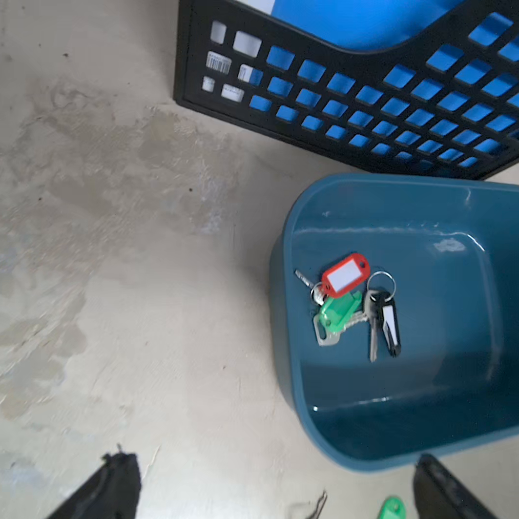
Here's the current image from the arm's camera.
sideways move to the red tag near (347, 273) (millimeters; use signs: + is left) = -56
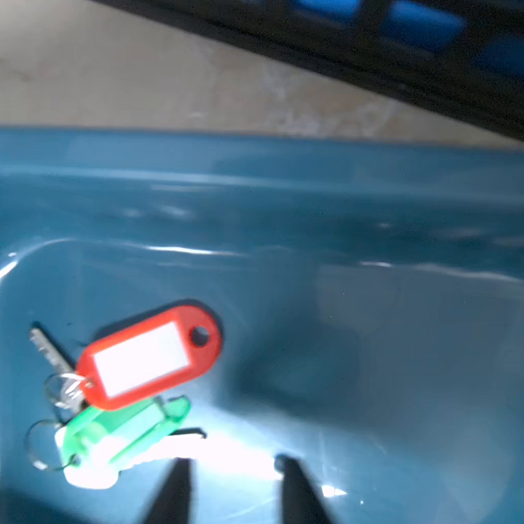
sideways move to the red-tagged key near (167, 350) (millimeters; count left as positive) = 23
